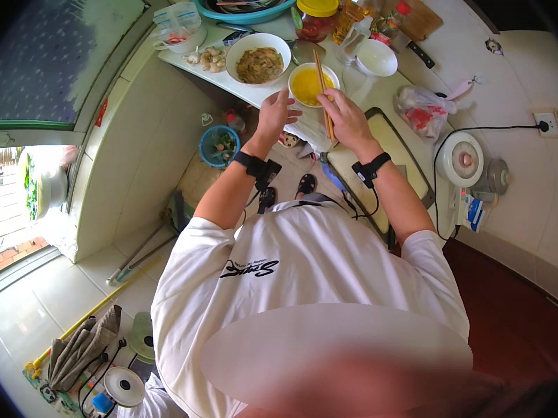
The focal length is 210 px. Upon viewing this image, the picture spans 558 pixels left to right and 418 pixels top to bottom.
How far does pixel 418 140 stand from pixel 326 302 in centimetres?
69.9

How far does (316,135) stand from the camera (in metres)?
0.498

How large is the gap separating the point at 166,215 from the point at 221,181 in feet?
3.690

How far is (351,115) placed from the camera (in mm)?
383

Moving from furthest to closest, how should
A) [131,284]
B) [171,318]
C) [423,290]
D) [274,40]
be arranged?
[131,284] → [274,40] → [423,290] → [171,318]

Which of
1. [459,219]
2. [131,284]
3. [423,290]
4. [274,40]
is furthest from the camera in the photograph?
[131,284]

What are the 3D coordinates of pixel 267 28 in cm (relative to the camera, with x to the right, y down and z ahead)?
(-3.1, -50.3, 43.6)

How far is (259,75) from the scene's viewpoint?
440 mm

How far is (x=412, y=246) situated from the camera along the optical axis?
1.061 feet

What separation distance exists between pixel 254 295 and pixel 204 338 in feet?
0.260

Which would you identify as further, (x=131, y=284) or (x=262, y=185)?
(x=131, y=284)

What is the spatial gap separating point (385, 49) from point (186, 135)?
102.1cm

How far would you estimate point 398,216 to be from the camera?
1.251ft

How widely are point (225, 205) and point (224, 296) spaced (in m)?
0.178

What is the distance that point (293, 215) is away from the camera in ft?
1.334

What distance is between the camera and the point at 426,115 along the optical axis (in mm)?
495

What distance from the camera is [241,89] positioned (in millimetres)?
482

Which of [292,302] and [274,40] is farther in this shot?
[274,40]

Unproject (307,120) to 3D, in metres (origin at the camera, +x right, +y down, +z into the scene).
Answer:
(0.070, -0.215, 0.488)

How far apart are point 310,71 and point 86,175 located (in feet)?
2.549

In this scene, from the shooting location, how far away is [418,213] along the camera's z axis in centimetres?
35.4

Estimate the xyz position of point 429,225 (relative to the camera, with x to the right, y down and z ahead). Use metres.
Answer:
(0.299, 0.032, 0.347)
